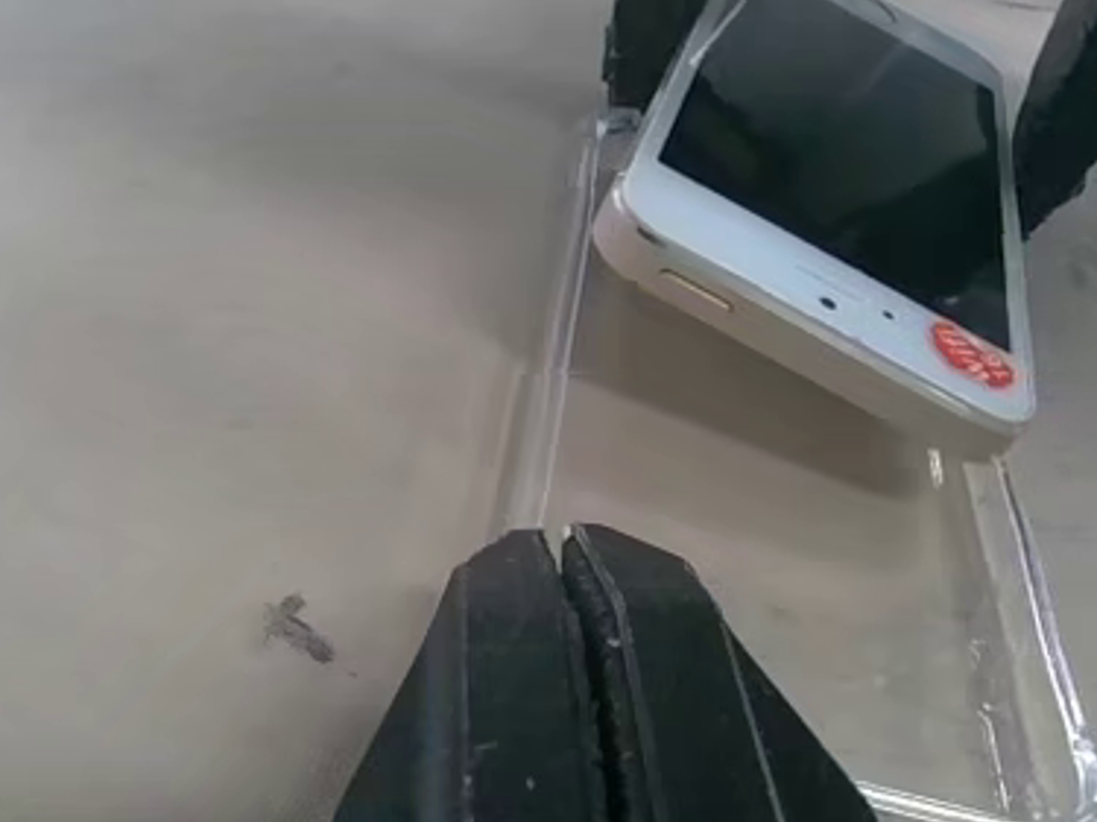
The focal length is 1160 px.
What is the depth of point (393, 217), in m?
0.152
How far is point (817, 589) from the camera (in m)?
0.124
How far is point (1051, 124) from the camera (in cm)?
16.3
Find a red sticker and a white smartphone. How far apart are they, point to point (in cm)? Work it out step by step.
Red sticker: at (981, 361), depth ≈ 13.3 cm
White smartphone: at (811, 200), depth ≈ 14.6 cm
Difference in the image plane ≈ 2.7 cm
Depth difference = 14.6 - 13.3 = 1.3 cm
Total distance = sqrt(difference in the image plane^2 + depth difference^2) = sqrt(2.7^2 + 1.3^2) = 3.0 cm
